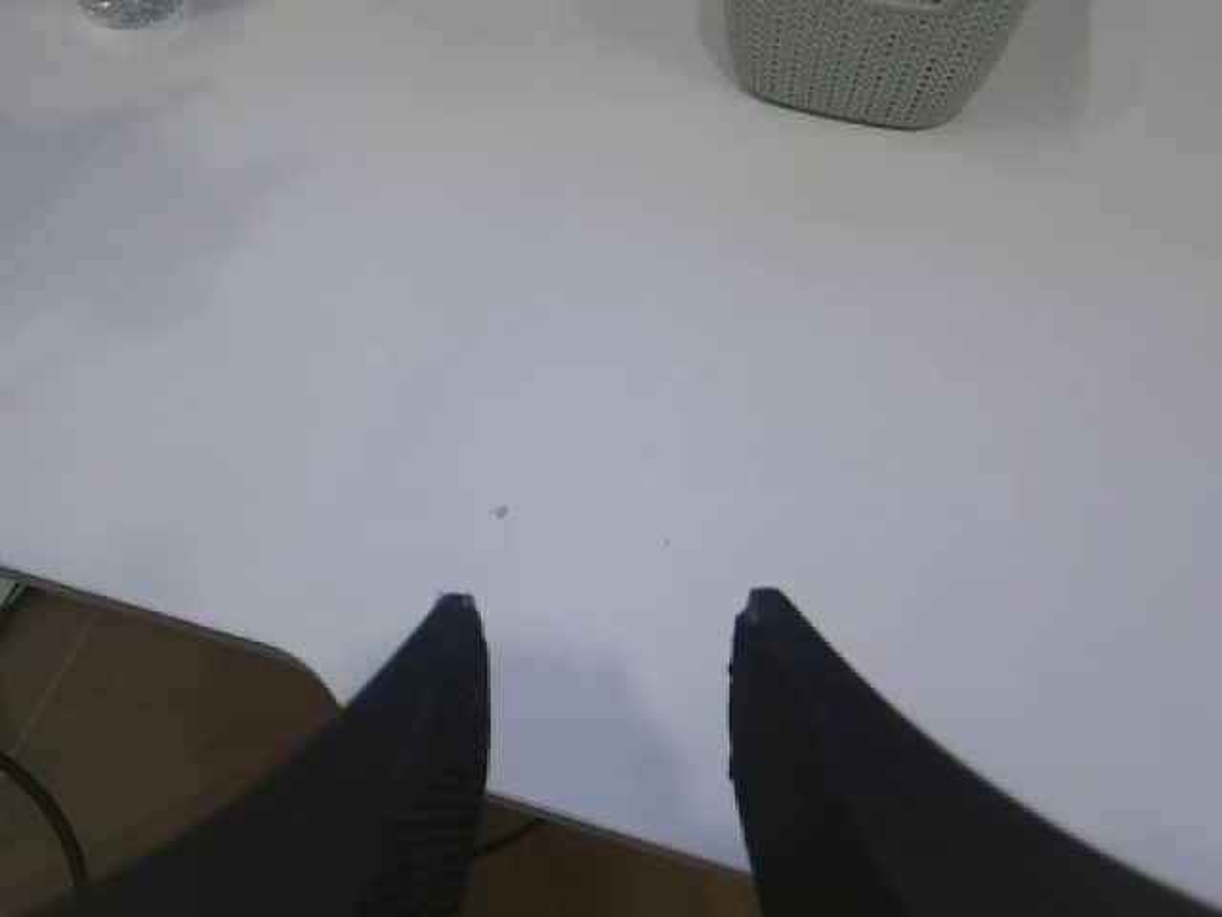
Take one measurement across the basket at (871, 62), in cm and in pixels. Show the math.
Real size ≈ 12.4 cm
Edges: (736, 63), (993, 63)
Apparent size = 993 − 736 = 257 px
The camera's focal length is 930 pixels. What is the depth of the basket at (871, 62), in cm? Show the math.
Distance from the camera = focal length × real size ÷ apparent size = 930 × 12.4 ÷ 257 = 44.9 cm
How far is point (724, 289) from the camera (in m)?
0.426
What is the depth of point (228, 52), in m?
0.512
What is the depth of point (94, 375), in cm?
39.3
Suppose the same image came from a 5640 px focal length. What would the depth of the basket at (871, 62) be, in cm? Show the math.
Distance from the camera = focal length × real size ÷ apparent size = 5640 × 12.4 ÷ 257 = 272.1 cm
